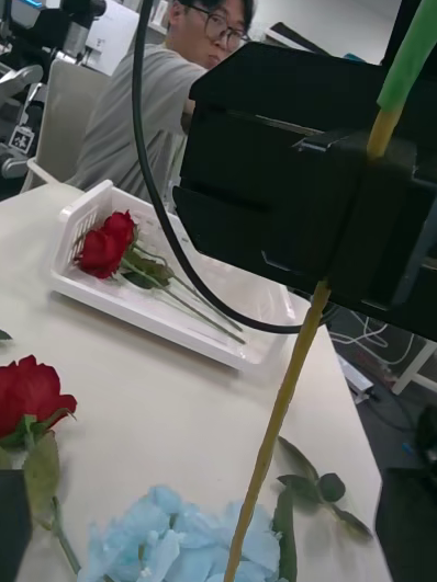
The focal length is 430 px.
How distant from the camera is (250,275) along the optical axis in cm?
84.6

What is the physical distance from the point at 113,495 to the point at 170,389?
0.582 feet

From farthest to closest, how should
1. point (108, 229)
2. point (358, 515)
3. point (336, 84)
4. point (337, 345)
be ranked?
point (337, 345), point (108, 229), point (358, 515), point (336, 84)

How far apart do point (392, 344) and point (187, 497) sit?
3176mm

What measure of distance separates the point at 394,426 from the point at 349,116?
2.571 m

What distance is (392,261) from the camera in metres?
0.068

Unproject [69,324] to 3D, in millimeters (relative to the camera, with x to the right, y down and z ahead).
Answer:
(-198, 45, 572)

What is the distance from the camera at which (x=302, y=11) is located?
4675 mm

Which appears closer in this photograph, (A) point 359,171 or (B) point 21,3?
(A) point 359,171

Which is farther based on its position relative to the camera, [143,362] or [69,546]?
[143,362]

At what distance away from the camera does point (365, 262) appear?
69 millimetres

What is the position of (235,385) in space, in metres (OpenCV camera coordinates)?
(0.024, 0.137, 0.637)

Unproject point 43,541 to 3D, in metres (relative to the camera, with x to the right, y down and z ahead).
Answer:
(-0.134, 0.192, 0.333)

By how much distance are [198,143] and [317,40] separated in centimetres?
555.3

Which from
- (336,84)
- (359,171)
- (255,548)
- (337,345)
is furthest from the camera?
(337,345)

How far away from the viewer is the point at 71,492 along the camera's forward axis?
1.238 feet

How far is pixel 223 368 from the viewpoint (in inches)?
25.92

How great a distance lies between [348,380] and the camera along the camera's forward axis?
8.235 ft

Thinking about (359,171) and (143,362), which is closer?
(359,171)

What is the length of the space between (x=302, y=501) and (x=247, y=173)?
47.2 cm

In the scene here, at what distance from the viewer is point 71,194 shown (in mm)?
978

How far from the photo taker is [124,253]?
0.744 metres

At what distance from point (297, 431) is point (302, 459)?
0.058 meters
